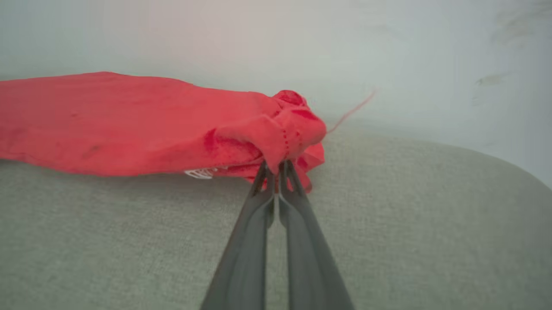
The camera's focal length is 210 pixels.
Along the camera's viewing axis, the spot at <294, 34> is 35 centimeters out.
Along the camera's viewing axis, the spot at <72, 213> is 16 centimeters out.
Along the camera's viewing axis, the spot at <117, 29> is 39 centimeters out.
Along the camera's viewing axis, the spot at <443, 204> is 20 centimeters out.
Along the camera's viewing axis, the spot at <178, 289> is 13 centimeters out.
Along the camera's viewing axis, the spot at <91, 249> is 14 centimeters out.
